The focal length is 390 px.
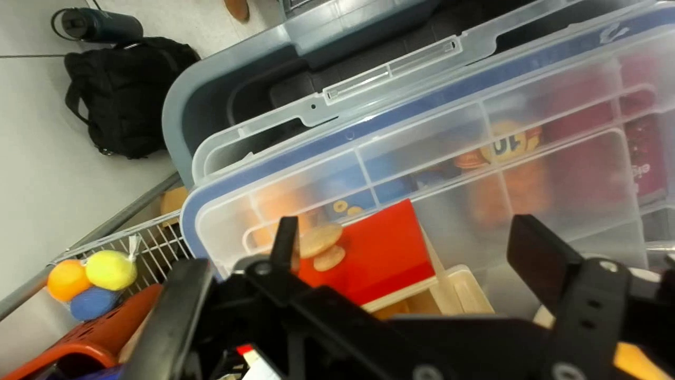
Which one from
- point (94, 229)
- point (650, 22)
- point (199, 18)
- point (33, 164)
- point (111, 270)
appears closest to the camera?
point (650, 22)

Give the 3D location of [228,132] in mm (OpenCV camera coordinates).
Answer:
(-94, -50, 334)

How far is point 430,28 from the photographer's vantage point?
47.3 cm

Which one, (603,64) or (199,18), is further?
(199,18)

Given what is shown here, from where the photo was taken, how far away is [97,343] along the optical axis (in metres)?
0.524

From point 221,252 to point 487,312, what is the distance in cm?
20.6

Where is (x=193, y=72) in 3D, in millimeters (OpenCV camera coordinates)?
(-120, -99, 326)

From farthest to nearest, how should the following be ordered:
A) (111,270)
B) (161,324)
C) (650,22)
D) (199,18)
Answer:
1. (199,18)
2. (111,270)
3. (650,22)
4. (161,324)

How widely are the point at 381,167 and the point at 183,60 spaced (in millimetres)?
1062

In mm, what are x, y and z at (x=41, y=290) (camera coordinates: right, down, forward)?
(-559, 191, 735)

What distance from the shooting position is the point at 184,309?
9.6 cm

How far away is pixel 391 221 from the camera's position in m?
0.248

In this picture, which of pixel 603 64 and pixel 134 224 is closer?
pixel 603 64

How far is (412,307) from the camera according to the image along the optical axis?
203mm

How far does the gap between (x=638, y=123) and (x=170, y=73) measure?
1.083 metres

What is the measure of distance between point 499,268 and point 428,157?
107 millimetres

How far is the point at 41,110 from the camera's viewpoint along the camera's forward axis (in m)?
0.889

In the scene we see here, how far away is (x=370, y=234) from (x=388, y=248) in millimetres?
30

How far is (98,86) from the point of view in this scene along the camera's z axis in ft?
3.045

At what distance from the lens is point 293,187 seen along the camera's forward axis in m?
0.279

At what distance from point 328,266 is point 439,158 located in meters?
0.109

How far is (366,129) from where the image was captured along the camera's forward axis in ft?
0.874
